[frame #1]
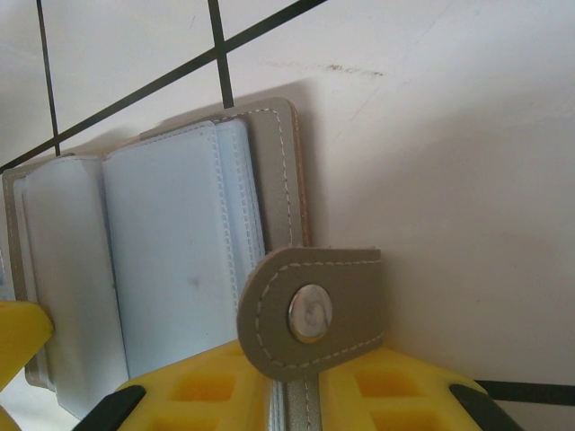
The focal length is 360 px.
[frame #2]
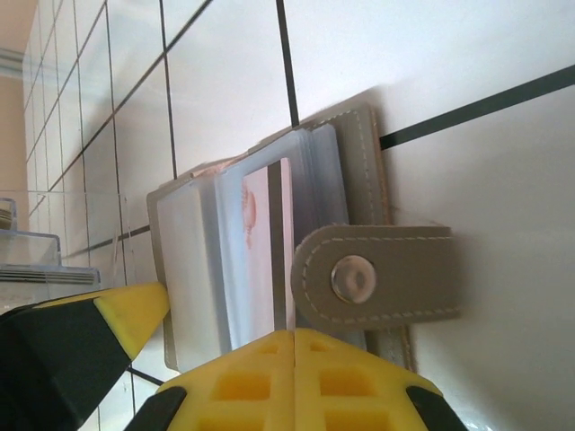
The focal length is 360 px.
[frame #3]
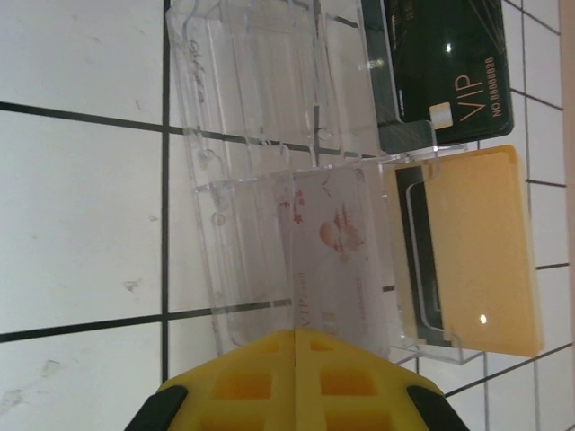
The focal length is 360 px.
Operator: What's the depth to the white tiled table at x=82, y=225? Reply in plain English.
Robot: 16.5 centimetres or so.
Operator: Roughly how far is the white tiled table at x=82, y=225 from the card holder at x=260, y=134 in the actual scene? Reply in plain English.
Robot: Approximately 11.0 centimetres.
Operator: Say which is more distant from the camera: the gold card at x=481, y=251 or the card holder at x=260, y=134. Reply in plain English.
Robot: The card holder is the farther one.
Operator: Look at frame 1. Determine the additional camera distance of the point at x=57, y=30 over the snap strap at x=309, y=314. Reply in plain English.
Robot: 9.2 centimetres.
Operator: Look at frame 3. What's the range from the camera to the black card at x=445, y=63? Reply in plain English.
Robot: Around 15.6 centimetres.
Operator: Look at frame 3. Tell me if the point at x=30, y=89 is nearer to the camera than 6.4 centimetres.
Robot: No
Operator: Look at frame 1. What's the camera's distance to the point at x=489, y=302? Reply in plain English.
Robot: Somewhere near 7.4 centimetres.
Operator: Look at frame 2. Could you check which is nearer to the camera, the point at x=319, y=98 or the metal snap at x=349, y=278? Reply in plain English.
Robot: The metal snap at x=349, y=278 is closer to the camera.
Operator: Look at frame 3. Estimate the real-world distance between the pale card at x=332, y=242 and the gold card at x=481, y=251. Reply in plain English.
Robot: Just about 6.5 centimetres.
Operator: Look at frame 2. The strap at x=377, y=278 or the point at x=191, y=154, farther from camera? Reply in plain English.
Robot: The point at x=191, y=154 is further.
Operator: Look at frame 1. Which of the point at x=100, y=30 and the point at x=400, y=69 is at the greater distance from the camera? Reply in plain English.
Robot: The point at x=100, y=30.
